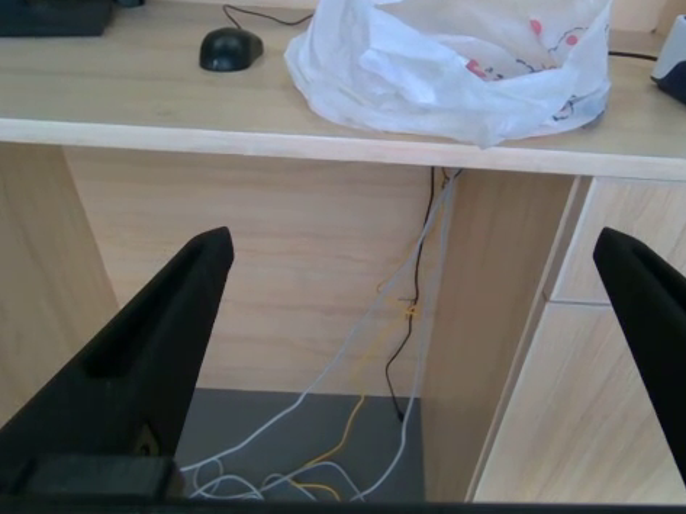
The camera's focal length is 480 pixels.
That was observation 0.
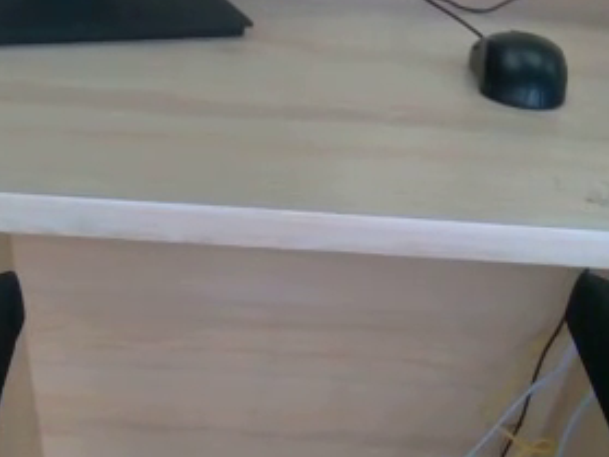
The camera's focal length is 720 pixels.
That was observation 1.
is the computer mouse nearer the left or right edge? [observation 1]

right

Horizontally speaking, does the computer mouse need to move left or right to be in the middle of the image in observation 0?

right

